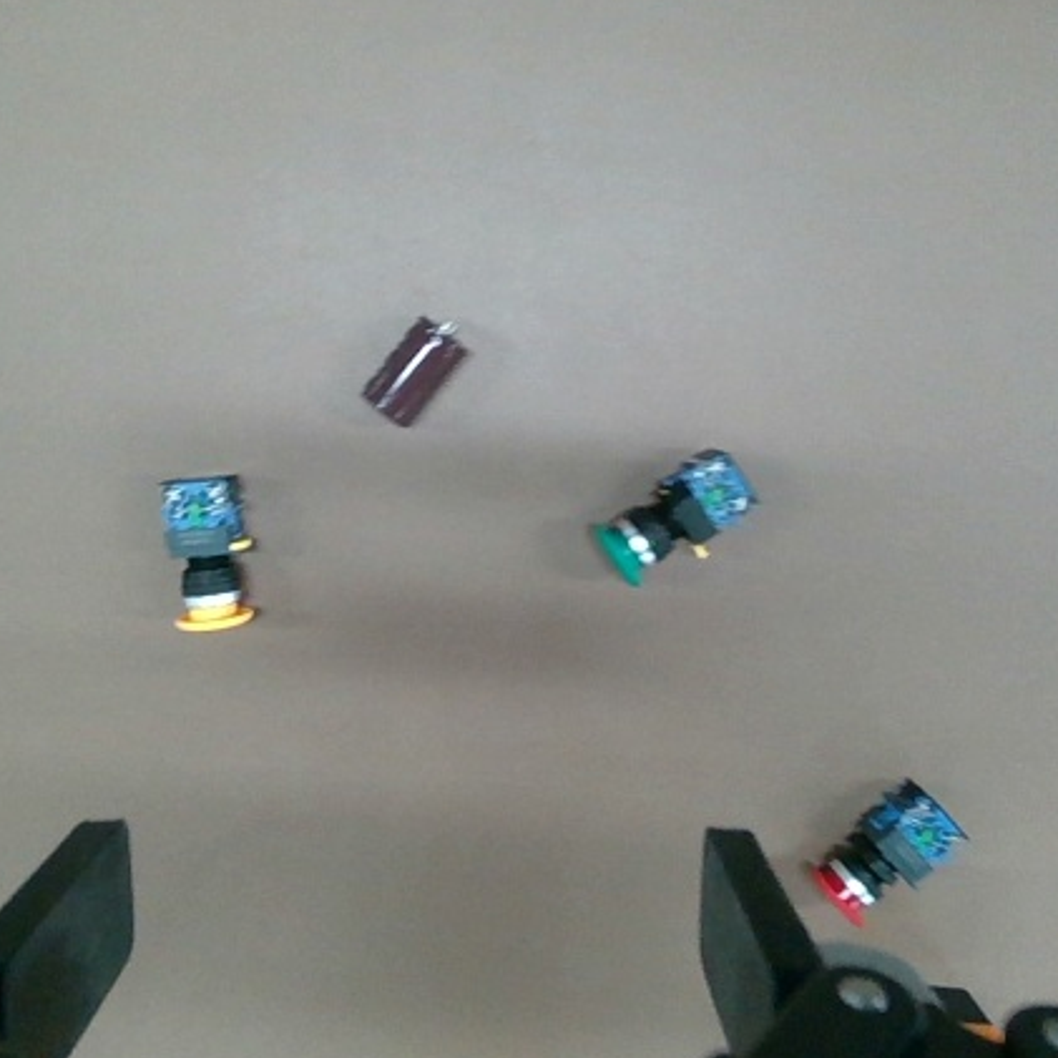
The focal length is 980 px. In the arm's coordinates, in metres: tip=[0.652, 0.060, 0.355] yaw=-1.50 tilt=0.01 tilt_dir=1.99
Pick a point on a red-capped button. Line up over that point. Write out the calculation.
Red-capped button: pixel (880, 853)
Spot straight below the gripper: (471, 525)
Gap right in the image ≈ 0.219 m
Gap up in the image ≈ -0.178 m
Image right, in the arm's axes = (cos(yaw), sin(yaw)) = (cos(-1.50), sin(-1.50)) = (0.071, -0.997)
Image up, in the arm's axes = (-sin(yaw), cos(yaw)) = (0.997, 0.071)
Move = gap right * image right + gap up * image up = 0.219 * (0.071, -0.997) + (-0.178) * (0.997, 0.071) = (-0.162, -0.231) m
New position = tip + move = (0.652, 0.060) + (-0.162, -0.231) = (0.490, -0.171) m
Length of the move = sqrt((-0.162)^2 + (-0.231)^2) = 0.282 m
Lined up already (within 0.02 m)? 0.282 >= 0.02, so no
